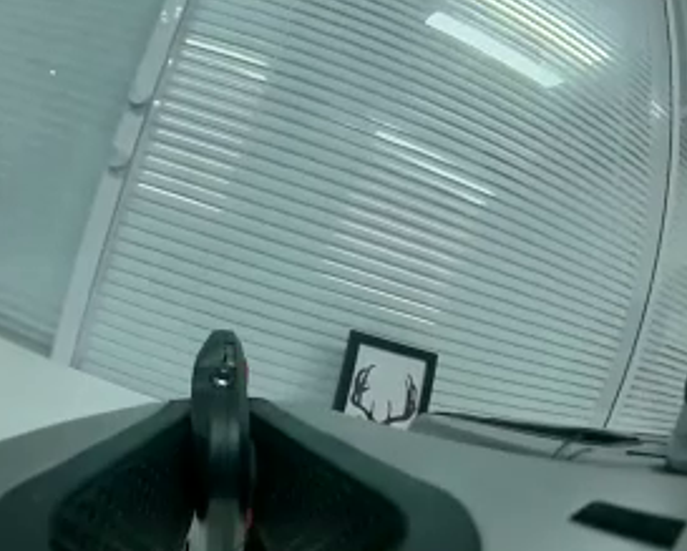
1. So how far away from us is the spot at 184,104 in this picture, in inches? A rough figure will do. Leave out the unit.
19
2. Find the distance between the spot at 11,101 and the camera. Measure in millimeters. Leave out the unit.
385
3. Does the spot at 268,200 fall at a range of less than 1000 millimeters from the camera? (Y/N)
Y
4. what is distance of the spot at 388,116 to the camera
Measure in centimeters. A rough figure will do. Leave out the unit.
59
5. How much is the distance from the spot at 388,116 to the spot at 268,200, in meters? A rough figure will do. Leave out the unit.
0.24
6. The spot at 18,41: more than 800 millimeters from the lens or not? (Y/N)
N
